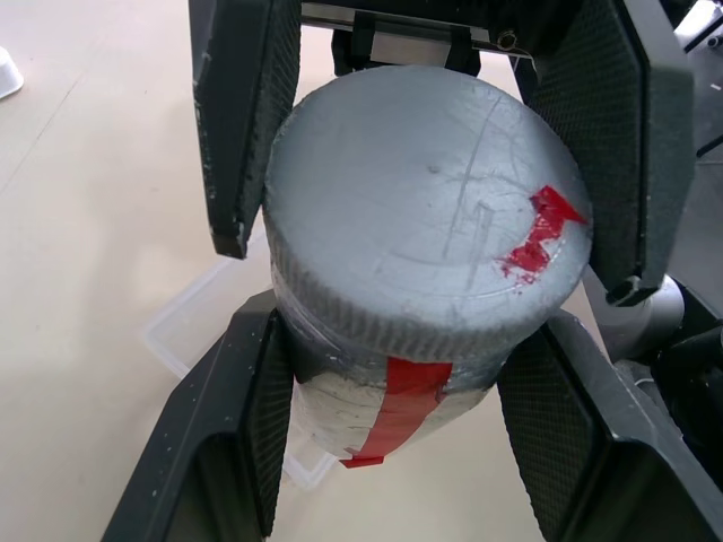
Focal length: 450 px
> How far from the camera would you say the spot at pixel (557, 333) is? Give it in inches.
About 2.8 inches.
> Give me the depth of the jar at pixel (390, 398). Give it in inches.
About 2.7 inches.
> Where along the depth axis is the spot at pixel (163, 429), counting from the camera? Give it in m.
About 0.061 meters.
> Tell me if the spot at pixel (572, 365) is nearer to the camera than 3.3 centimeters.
No.
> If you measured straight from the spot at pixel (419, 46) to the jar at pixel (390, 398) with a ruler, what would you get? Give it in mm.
About 87 millimeters.
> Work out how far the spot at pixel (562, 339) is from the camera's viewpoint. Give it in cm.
About 7.0 centimeters.
